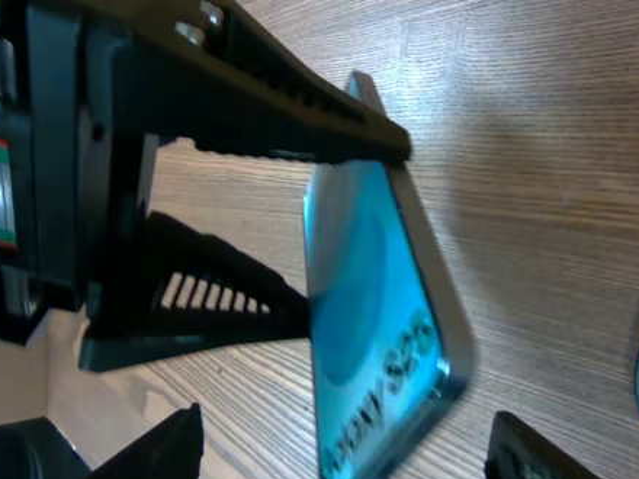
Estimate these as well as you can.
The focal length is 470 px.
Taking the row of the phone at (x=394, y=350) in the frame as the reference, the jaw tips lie below it.
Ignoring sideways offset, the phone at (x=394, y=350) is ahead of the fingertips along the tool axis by 0.6 centimeters.
